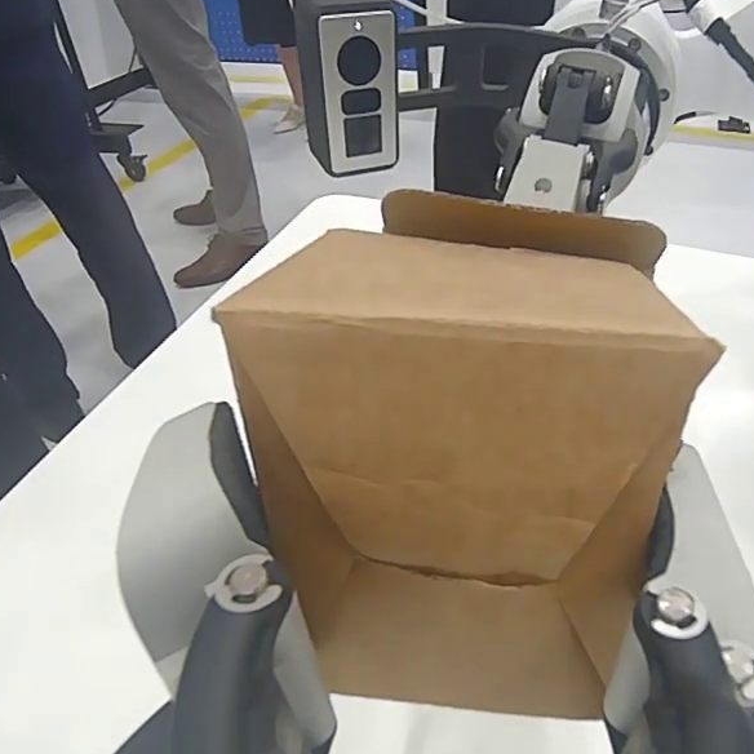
Prompt: How wide does the hand have to open to take the carton?
Response: Looks like 2.6 inches.

Prompt: Give me the longest visible dimension of the carton.
Response: It measures roughly 4.1 inches.

